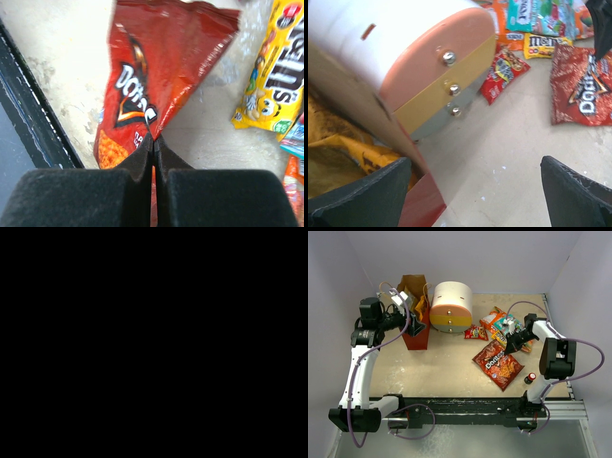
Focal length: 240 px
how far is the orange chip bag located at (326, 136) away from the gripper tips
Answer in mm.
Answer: It's 293 millimeters.
